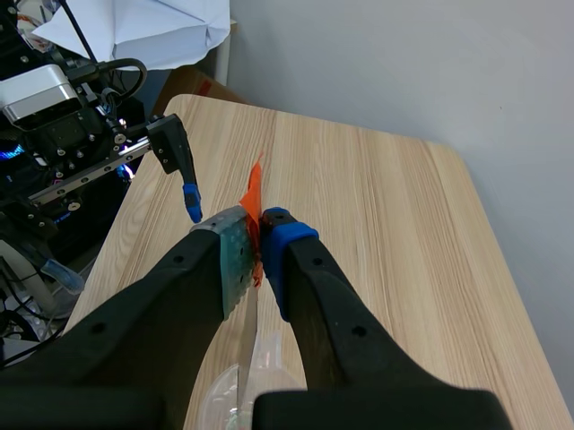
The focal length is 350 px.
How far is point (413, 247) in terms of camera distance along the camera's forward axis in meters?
0.547

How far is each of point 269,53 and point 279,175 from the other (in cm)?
48.5

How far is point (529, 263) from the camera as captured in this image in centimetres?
76.4

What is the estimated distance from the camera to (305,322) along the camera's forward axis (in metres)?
0.085

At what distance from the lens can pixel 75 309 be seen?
15.47 inches

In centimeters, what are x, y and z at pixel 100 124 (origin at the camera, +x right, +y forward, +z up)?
(-15.7, 28.6, 7.2)

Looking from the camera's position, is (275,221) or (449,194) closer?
(275,221)

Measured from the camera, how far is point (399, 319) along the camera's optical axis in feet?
1.522

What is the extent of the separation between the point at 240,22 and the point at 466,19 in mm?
568

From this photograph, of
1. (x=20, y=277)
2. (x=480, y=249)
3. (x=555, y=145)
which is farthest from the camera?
(x=20, y=277)

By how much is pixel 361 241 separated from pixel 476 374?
0.227m

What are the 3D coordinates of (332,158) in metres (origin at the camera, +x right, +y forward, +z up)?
(0.073, 0.644, 0.101)

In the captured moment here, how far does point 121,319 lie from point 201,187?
0.491 meters

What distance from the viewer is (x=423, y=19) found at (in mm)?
649

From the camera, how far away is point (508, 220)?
0.745m

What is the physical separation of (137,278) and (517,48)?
2.267 ft

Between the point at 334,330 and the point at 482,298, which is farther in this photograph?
the point at 482,298

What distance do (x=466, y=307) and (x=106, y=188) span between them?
1.135m

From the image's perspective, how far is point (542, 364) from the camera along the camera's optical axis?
45.9 cm

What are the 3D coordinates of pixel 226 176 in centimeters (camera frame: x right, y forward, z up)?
(-10.6, 56.6, 6.0)

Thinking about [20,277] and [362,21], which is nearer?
[362,21]

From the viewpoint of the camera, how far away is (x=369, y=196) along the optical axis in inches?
23.60

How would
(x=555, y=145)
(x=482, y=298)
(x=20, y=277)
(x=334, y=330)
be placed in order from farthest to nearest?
(x=20, y=277), (x=555, y=145), (x=482, y=298), (x=334, y=330)
